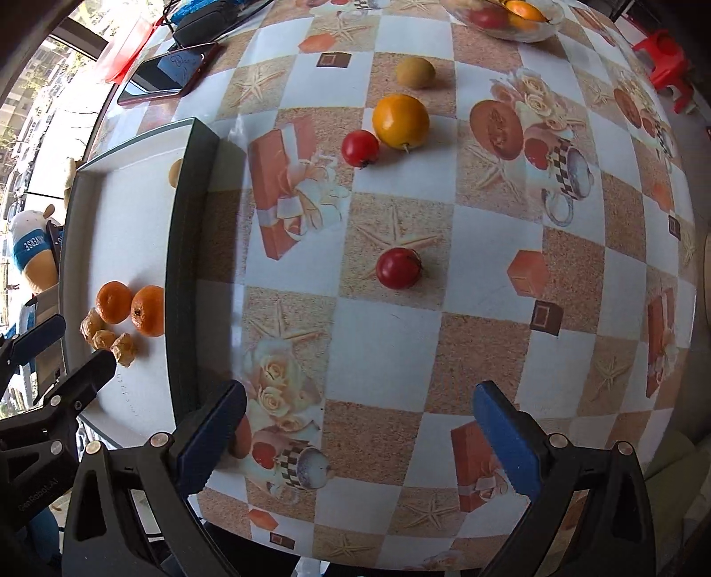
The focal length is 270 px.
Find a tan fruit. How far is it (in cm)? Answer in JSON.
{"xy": [416, 73], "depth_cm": 12.4}
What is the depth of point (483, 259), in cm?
14.6
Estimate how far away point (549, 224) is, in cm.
13.9
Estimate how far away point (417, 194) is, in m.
0.148
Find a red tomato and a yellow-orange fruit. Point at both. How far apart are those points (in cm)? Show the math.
Red tomato: at (399, 267), depth: about 13.4 cm
Yellow-orange fruit: at (401, 121), depth: about 12.1 cm
Offset across the image: about 7.9 cm
Depth offset = 13.4 - 12.1 = 1.3 cm
Straight-line distance = sqrt(offset across the image^2 + depth offset^2) = sqrt(7.9^2 + 1.3^2) = 8.0 cm
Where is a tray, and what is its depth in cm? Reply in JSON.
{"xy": [187, 249], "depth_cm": 15.2}
